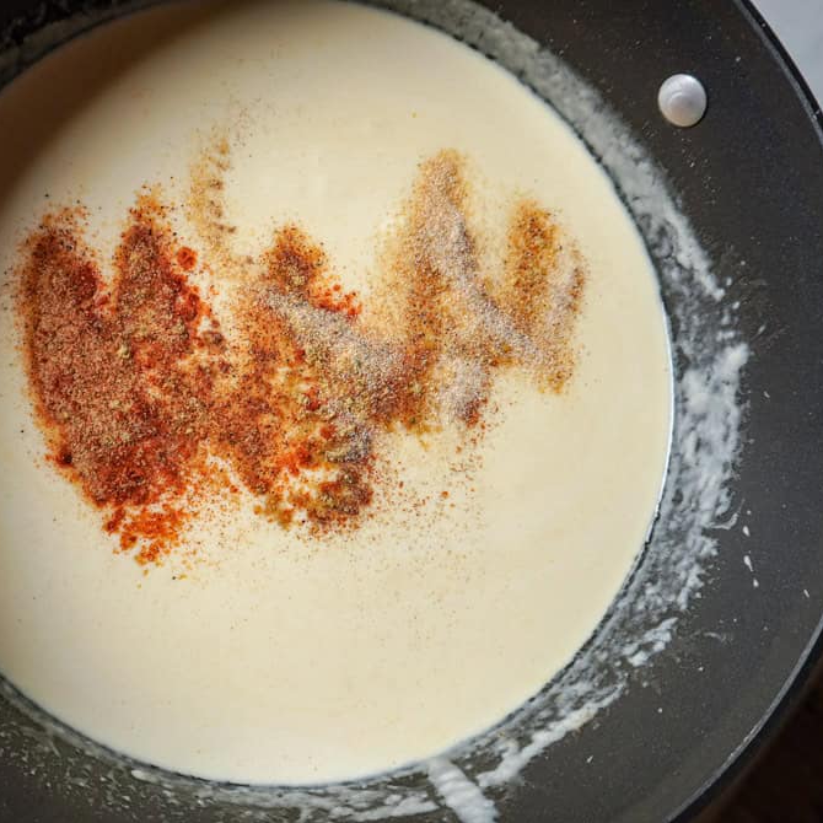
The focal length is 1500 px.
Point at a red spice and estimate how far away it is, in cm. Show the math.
Pixel: (279, 358)
Edge pixels: (38, 398), (576, 307)
Size in pixels = √((576 − 38)² + (398 − 307)²) = 546 px
True size ≈ 13.0 cm
Distance = focal length × true size / size in pixels = 1500 × 13.0 / 546 = 35.7 cm
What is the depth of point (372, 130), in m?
0.368
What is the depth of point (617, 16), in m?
0.355
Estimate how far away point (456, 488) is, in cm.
35.9
